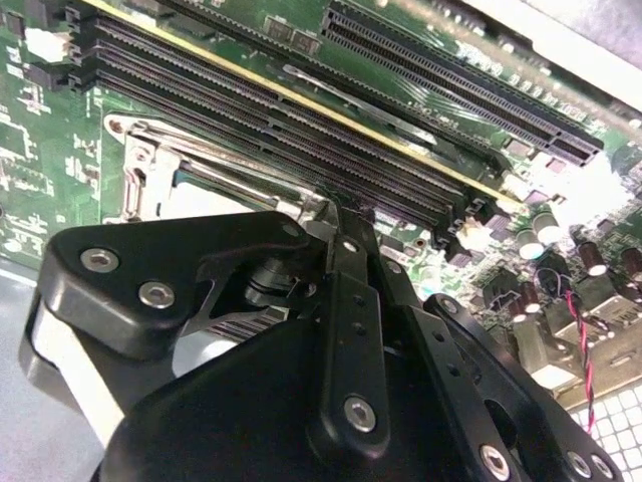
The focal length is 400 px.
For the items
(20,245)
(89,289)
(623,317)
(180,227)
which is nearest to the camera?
(89,289)

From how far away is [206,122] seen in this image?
13.9 cm

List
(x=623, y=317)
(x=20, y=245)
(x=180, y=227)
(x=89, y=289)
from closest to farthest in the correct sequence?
(x=89, y=289) → (x=180, y=227) → (x=623, y=317) → (x=20, y=245)

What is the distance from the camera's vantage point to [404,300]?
109 millimetres

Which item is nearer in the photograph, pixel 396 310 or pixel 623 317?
pixel 396 310

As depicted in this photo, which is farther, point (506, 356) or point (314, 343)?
point (506, 356)

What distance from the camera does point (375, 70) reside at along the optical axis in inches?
4.77

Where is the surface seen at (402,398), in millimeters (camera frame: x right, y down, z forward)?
(17, 32, 79)

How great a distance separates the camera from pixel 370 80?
0.404ft

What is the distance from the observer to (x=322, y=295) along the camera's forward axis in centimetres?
9.6

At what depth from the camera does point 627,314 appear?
15.1 cm

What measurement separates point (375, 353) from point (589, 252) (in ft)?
0.381

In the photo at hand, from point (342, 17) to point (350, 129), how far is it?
3.7cm

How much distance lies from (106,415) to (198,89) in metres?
0.104

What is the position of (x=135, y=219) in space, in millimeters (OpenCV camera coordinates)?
(-80, -9, 172)

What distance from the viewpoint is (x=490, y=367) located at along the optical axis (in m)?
0.100

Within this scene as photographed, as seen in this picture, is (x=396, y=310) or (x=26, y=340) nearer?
(x=26, y=340)

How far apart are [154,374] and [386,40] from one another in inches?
3.76

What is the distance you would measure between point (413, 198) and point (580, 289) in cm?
8.2

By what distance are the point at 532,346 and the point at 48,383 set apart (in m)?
0.174

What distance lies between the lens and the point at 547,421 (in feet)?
0.278

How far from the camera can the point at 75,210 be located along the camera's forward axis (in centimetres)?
18.4

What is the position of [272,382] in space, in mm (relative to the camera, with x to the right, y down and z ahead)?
(-8, 25, 69)
